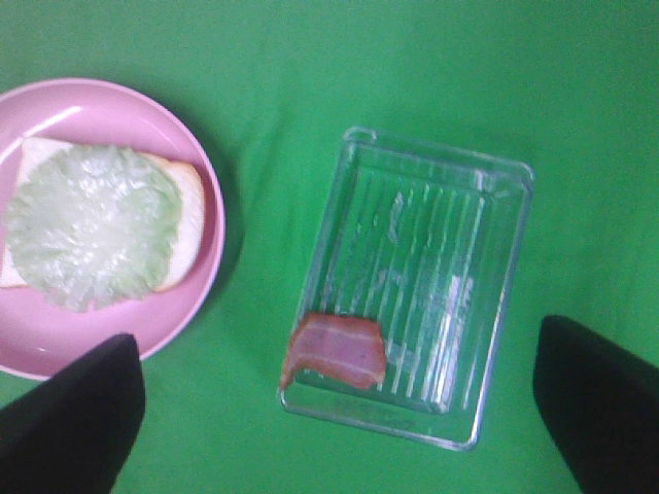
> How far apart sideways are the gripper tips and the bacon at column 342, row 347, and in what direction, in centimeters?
right by 1.4 centimeters
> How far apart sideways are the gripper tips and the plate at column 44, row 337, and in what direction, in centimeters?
left by 19.6 centimeters
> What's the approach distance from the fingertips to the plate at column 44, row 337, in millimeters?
approx. 217 millimeters
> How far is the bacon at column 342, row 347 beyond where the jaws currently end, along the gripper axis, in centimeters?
approx. 21.8 centimeters
